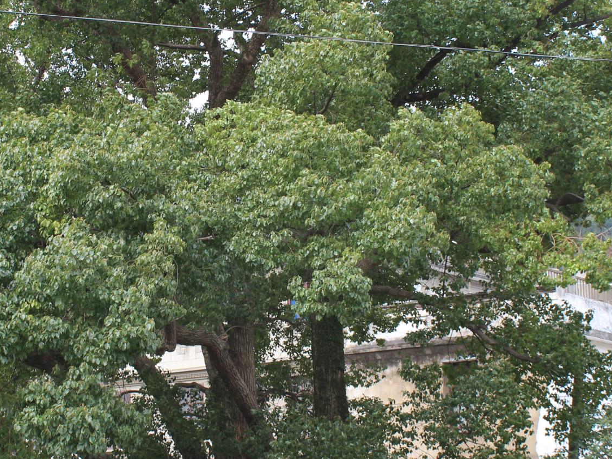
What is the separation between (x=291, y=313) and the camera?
16.0 meters

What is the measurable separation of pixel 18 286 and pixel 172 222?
5.99 feet

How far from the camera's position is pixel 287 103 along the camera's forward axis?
13.2 m

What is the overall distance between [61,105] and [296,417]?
521 cm

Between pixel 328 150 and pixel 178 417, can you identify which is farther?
pixel 178 417

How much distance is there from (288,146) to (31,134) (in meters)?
3.19

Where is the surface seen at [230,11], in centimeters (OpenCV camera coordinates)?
(-113, -325, 1602)

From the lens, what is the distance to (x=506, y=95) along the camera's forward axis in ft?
47.9

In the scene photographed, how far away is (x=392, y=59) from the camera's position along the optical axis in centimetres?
1595

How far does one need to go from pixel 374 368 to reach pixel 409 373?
143 inches

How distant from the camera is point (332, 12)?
13.8 m

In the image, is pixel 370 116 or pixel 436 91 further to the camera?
pixel 436 91

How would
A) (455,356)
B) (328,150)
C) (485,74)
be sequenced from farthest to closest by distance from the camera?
1. (455,356)
2. (485,74)
3. (328,150)

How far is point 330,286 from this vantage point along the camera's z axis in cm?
1135

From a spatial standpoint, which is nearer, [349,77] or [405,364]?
[349,77]

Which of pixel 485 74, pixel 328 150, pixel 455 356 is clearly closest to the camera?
pixel 328 150

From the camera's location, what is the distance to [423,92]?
16736 mm

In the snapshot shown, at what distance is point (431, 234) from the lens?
1181 cm

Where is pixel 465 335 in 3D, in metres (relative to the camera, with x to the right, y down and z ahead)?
(3.17, 2.10, 21.69)

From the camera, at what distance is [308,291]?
11668mm

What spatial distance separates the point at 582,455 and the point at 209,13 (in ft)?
27.7

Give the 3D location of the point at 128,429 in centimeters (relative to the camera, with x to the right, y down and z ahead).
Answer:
(-184, 207, 1110)

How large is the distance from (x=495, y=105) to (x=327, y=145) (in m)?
4.09
